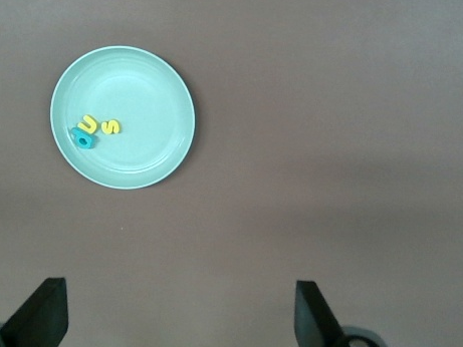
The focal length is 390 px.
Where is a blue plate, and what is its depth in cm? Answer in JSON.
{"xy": [122, 83], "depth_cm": 54.4}
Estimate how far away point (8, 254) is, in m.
0.61
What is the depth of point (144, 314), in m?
0.63
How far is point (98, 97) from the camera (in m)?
0.55
